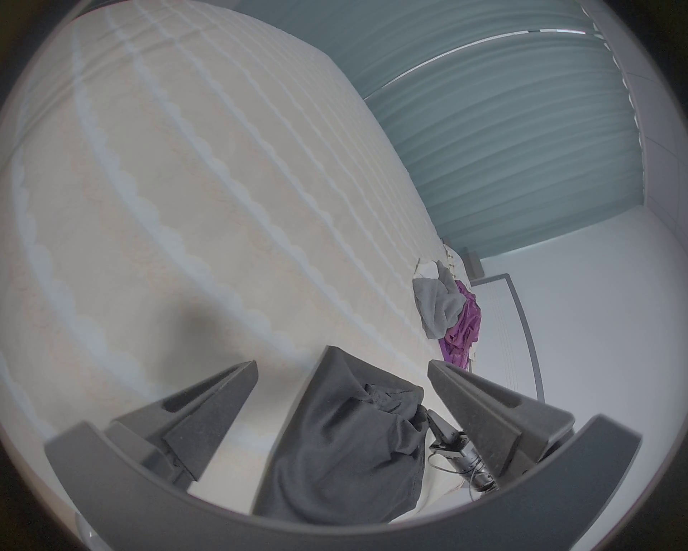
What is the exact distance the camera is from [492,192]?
1.138 m

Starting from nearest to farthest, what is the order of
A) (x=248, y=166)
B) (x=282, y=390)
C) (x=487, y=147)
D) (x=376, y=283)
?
1. (x=282, y=390)
2. (x=248, y=166)
3. (x=376, y=283)
4. (x=487, y=147)

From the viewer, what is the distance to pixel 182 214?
0.342 feet

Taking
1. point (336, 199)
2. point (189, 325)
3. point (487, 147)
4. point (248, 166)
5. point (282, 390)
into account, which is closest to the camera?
point (189, 325)

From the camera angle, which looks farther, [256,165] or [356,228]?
[356,228]

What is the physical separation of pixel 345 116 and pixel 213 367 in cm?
62.1

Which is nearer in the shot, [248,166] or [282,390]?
[282,390]

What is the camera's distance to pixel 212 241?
0.392 ft

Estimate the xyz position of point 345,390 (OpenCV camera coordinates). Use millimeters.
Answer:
(2, 116, 170)

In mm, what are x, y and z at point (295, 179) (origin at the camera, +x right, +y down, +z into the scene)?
(-58, -118, 207)

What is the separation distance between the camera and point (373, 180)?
431mm

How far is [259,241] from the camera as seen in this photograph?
0.153 meters

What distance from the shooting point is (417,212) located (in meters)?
0.810

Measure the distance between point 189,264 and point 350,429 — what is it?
7.66 inches

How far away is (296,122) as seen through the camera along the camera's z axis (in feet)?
0.787

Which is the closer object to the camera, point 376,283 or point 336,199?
point 336,199

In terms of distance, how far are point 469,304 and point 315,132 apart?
0.574m

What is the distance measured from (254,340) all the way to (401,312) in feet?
0.922

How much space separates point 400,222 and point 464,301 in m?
0.282

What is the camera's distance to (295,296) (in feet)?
0.553

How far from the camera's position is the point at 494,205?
1195 mm

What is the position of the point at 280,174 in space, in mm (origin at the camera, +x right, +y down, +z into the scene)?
(-71, -115, 189)

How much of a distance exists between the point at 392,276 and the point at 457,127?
136.4cm
